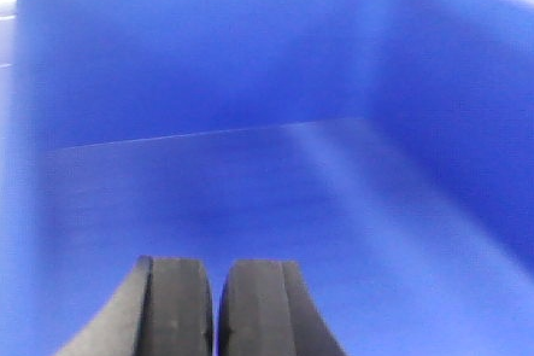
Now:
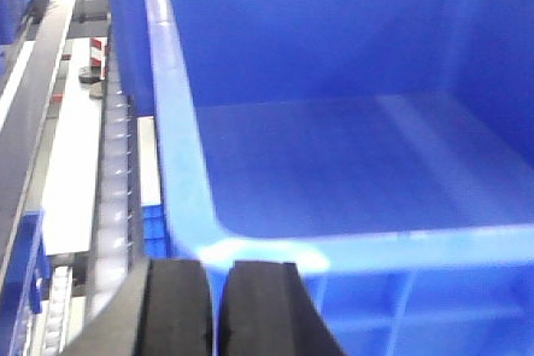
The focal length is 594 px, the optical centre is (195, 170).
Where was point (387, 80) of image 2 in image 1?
[297, 106]
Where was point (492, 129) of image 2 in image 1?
[411, 161]
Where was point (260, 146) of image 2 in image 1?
[152, 191]
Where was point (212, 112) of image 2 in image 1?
[100, 150]
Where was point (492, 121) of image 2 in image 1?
[410, 151]
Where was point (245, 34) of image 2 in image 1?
[131, 60]
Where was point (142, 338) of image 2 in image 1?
on the gripper
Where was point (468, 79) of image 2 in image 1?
[383, 103]
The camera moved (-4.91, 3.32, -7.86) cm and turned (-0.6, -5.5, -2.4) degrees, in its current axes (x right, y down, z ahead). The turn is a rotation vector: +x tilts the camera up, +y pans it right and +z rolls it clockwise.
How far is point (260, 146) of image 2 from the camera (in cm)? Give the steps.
In image 1: (152, 191)
Lens distortion: small
Without the rotation = (152, 191) rotated by (0.6, 5.5, 2.4) degrees = (208, 184)
Parallax in x = 208 - 260 = -52 px
Pixels from centre = 208 - 195 = 13 px
Depth = (focal length * move right - pixels from centre * move ahead) / parallax = (594 * (-4.91) - 13 * (-7.86)) / (-52) = (-2916.54 - (-102.18)) / (-52) = -2814.36 / (-52) = 54.1 cm
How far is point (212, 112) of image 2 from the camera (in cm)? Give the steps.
In image 1: (100, 150)
Lens distortion: small
Without the rotation = (100, 150) rotated by (0.6, 5.5, 2.4) degrees = (159, 141)
Parallax in x = 159 - 212 = -53 px
Pixels from centre = 159 - 195 = -36 px
Depth = (focal length * move right - pixels from centre * move ahead) / parallax = (594 * (-4.91) - (-36) * (-7.86)) / (-53) = (-2916.54 - 282.96) / (-53) = -3199.5 / (-53) = 60.4 cm
